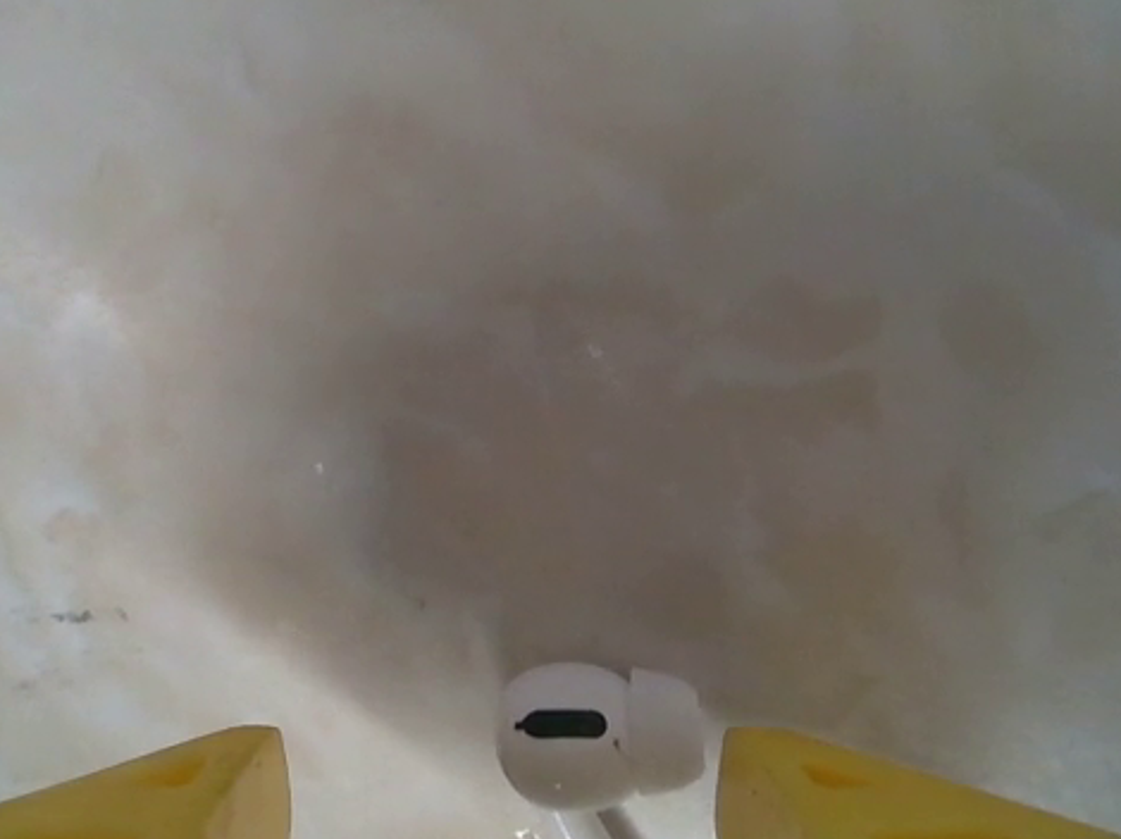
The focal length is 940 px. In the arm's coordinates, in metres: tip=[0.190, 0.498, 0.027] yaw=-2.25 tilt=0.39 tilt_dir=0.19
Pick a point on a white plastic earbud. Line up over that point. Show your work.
White plastic earbud: at (592, 737)
Going straight down, the gripper lands at: (519, 731)
Offset right in the image: about 0.008 m
Offset up in the image: about 0.000 m
Image right, in the arm's axes = (cos(yaw), sin(yaw)) = (cos(-2.25), sin(-2.25)) = (-0.628, -0.778)
Image up, in the arm's axes = (-sin(yaw), cos(yaw)) = (0.778, -0.628)
Move = offset right * image right + offset up * image up = 0.008 * (-0.628, -0.778) + 0.000 * (0.778, -0.628) = (-0.005, -0.006) m
New position = tip + move = (0.190, 0.498) + (-0.005, -0.006) = (0.185, 0.492) m
Distance to move = sqrt((-0.005)^2 + (-0.006)^2) = 0.008 m
Already lined up (within 0.02 m)? 0.008 < 0.02, so yes
